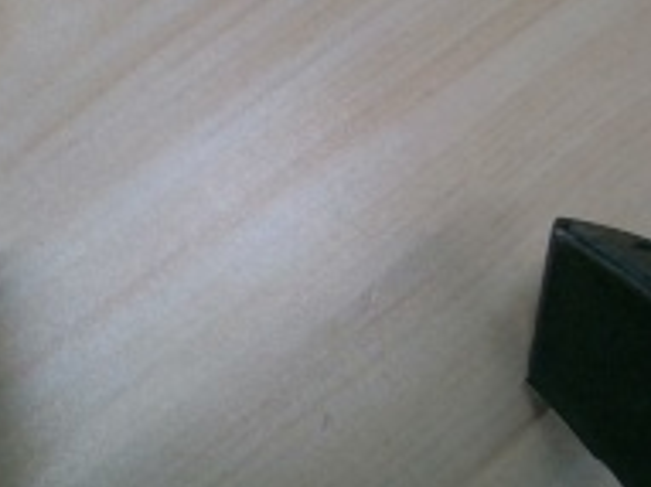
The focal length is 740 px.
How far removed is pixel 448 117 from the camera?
119mm

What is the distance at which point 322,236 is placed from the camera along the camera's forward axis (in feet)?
0.36

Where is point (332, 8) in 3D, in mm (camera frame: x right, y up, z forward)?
(1, 38, 122)

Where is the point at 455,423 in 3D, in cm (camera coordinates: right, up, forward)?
(1.7, -2.4, 10.6)

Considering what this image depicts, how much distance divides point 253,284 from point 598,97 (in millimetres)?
63

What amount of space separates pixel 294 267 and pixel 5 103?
0.166 ft

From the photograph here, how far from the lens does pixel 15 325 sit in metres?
0.10

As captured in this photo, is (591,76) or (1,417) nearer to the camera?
(1,417)

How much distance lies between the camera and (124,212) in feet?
0.34

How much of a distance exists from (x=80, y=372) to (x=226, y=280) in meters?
0.02

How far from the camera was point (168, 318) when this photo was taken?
4.01 inches

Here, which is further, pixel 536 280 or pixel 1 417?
pixel 536 280

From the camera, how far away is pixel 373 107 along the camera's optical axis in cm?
11.8

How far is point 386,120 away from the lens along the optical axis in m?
0.12

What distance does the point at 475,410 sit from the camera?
0.11 metres

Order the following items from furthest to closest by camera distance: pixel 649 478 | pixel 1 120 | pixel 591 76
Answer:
pixel 591 76, pixel 1 120, pixel 649 478

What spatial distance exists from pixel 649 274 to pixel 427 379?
1.34 inches

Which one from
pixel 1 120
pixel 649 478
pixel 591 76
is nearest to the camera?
pixel 649 478

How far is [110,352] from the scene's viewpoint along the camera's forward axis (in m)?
0.10

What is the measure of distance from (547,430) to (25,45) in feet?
0.31

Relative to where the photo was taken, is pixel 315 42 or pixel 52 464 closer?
pixel 52 464

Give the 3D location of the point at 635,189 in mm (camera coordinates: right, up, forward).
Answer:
(45, 8, 122)

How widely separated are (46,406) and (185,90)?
0.05 m
